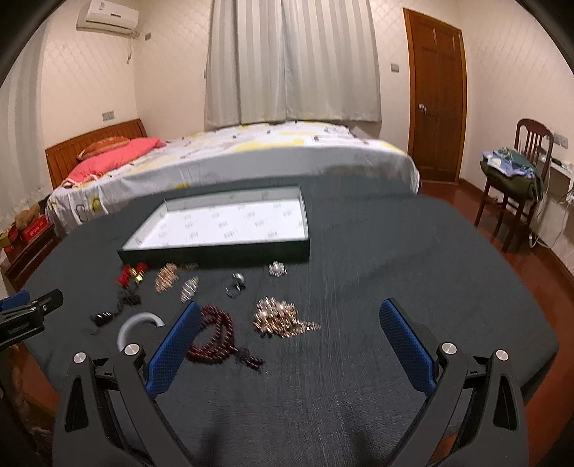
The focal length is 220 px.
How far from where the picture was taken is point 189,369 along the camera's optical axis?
17.3 centimetres

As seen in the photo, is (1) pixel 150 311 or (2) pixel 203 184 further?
(2) pixel 203 184

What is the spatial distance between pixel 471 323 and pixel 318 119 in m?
1.99

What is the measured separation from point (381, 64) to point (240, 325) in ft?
7.78

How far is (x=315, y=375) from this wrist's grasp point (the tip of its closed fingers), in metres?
0.09

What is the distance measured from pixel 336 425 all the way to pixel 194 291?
0.23 meters

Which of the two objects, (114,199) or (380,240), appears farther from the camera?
(114,199)

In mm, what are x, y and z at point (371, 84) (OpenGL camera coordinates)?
(756, 1452, -1558)

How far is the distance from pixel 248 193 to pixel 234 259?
0.683 feet

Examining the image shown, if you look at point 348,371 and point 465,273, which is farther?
point 465,273

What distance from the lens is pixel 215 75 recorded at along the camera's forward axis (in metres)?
1.54

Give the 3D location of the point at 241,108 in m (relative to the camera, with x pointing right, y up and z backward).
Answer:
(-0.448, 1.219, -1.728)

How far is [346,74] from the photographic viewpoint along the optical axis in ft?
4.99

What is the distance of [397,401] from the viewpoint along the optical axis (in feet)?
0.44

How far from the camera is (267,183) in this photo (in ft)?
2.07

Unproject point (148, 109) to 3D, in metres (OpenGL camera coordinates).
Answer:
(-1.554, 1.443, -1.719)

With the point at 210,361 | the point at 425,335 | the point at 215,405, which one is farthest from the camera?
the point at 210,361

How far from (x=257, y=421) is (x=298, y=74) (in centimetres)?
215.2

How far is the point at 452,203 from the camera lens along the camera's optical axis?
5.375ft

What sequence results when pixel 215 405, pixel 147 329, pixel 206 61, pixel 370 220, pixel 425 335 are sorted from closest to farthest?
pixel 425 335
pixel 215 405
pixel 147 329
pixel 370 220
pixel 206 61

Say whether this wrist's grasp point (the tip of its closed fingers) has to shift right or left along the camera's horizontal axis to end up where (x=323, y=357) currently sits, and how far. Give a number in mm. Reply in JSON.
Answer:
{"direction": "right", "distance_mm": 30}

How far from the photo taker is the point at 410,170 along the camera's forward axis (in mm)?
664

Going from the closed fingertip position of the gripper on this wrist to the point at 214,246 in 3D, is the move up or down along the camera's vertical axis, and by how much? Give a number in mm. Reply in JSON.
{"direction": "up", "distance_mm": 29}

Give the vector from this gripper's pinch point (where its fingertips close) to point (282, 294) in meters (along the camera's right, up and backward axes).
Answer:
(-0.010, -0.027, -0.127)

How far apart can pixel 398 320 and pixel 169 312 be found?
0.829ft

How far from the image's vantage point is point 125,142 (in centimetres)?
123.6

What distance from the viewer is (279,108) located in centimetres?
172.9
